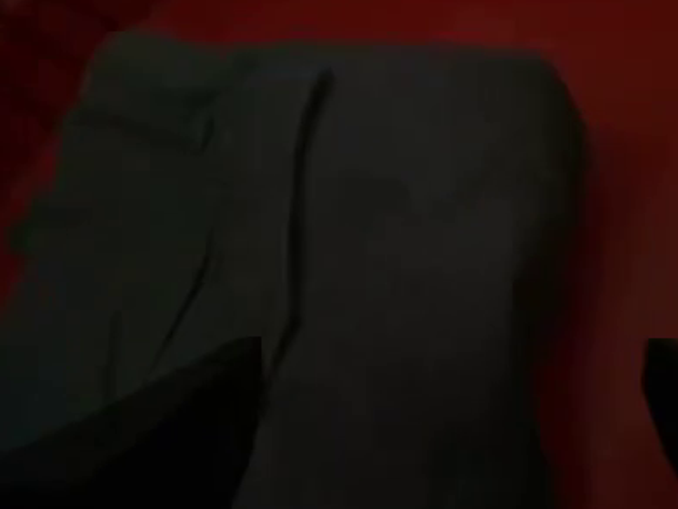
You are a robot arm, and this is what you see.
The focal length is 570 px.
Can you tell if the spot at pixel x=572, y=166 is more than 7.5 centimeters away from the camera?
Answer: Yes
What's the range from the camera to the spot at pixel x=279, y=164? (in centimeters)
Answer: Around 17.8 centimeters.
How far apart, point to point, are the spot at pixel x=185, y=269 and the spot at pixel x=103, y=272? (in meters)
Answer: Looks like 0.037 meters.
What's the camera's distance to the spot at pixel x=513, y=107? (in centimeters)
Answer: About 15.0 centimeters.
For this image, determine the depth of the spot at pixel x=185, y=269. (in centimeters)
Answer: 19.9 centimeters from the camera.
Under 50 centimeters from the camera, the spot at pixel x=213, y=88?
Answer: Yes
